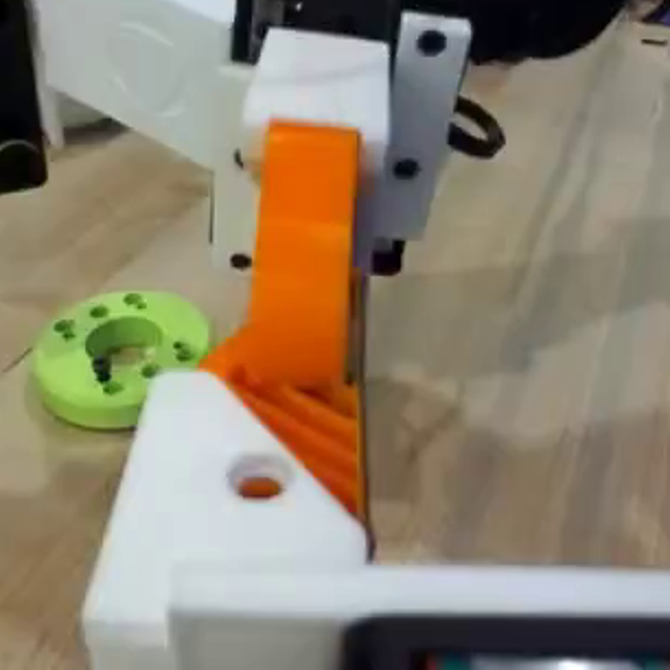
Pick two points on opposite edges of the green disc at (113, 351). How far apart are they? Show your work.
Real size ≈ 8.9 cm
Endpoints: (51, 412), (173, 294)
Size in the image = √((173 - 51)² + (412 - 294)²) = 170 px
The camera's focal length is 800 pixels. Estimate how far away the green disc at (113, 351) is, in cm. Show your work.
Depth = focal length × real size / size in the image = 800 × 8.9 / 170 = 41.9 cm
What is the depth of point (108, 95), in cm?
27.0
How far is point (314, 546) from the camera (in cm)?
10.8
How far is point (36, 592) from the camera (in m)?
0.311
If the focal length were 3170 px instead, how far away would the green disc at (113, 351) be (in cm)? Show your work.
Depth = focal length × real size / size in the image = 3170 × 8.9 / 170 = 166.0 cm
